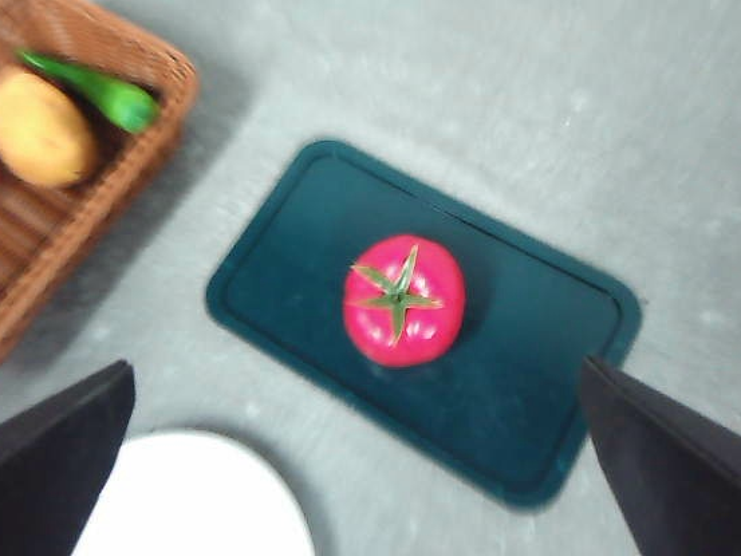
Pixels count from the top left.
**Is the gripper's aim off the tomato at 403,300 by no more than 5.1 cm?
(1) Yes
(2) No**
2

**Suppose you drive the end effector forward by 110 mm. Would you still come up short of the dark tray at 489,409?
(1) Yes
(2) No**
1

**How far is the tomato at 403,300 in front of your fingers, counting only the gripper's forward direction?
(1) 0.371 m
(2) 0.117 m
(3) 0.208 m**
3

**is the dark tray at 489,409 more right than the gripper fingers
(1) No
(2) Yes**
2

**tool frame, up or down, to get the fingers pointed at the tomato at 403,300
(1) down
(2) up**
1

